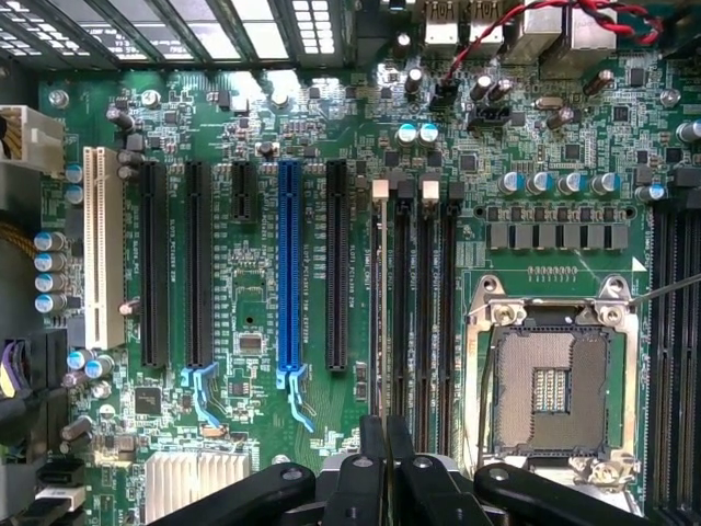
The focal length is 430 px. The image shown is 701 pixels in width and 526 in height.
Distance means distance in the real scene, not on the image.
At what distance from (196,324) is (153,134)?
0.088 metres

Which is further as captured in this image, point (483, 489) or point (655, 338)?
point (655, 338)

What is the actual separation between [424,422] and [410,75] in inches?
5.93

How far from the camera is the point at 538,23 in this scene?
0.529ft

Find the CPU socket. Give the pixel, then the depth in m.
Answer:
(547,384), 0.192 m

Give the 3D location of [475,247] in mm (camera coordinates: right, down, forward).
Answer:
(56, -9, 192)

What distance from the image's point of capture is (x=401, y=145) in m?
0.192

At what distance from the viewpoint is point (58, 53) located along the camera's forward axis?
0.178 m

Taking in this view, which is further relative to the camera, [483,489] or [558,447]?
[558,447]

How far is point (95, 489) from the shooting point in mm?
199

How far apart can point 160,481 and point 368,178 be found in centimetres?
16.5

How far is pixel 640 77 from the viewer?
0.612ft

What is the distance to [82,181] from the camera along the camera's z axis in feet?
0.618

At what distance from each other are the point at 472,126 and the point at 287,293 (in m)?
0.110

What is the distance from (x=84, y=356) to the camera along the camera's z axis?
0.191m

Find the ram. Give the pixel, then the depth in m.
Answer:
[378,306], 0.193 m

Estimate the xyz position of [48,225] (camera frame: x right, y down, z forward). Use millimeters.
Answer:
(-138, -20, 195)

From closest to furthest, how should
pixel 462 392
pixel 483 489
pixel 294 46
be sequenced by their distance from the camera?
pixel 483 489
pixel 294 46
pixel 462 392

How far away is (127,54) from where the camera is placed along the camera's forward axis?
18.1 cm
